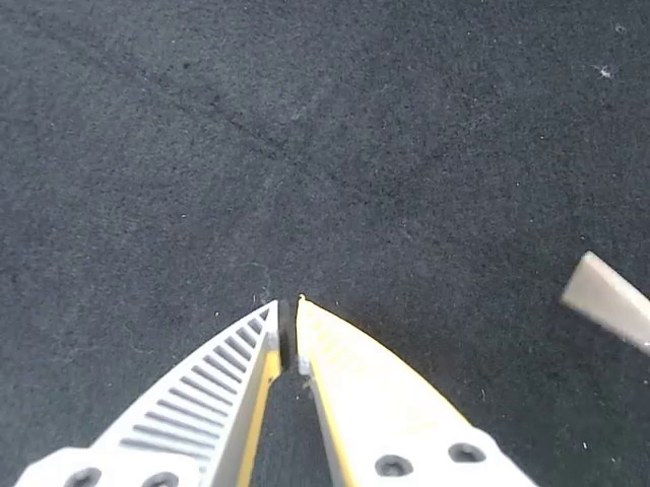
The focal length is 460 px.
Would you say the surface at (x=439, y=158) sits under 40 cm away from the camera?
1) Yes 2) No
1
Would you say the surface at (x=177, y=451) sits under 10 cm away from the camera?
1) Yes 2) No
1
Would you say the surface at (x=282, y=404) sits under 9 cm away from the camera?
1) No 2) Yes
1
Would you say the surface at (x=611, y=353) sits under 38 cm away from the camera?
1) Yes 2) No
1
Would you say the surface at (x=46, y=324) sits under 33 cm away from the camera?
1) Yes 2) No
1
Would you say the surface at (x=598, y=318) sits under 25 cm away from the camera?
1) Yes 2) No
1
what depth is the surface at (x=493, y=314) at
1) 18.2 cm 2) 27.5 cm
1
Calculate the distance from the surface at (x=598, y=318) to the surface at (x=439, y=158).
1) 4.9 cm 2) 8.9 cm
2
